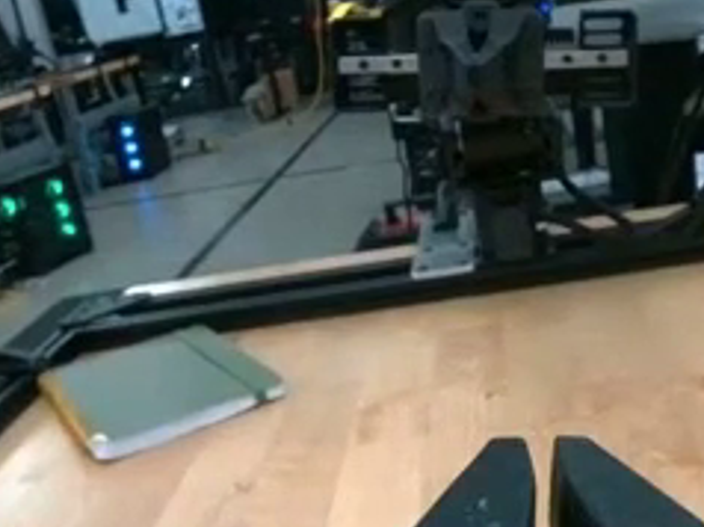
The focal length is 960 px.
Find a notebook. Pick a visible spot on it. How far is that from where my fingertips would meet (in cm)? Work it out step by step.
Where the fingertips would meet: at (537, 493), depth ≈ 11.0 cm
Notebook: at (134, 395), depth ≈ 65.4 cm
Ahead = object depth − fingertip depth = 65.4 − 11.0 = 54.4 cm
Right of the fingertips ≈ -22.5 cm
Down from the fingertips ≈ 2.9 cm
Total distance = √(ahead² + right² + down²) = √(54.4² + (-22.5)² + 2.9²) = 58.9 cm
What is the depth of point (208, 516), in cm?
50.1
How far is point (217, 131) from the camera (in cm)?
580.5
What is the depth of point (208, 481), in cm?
53.8
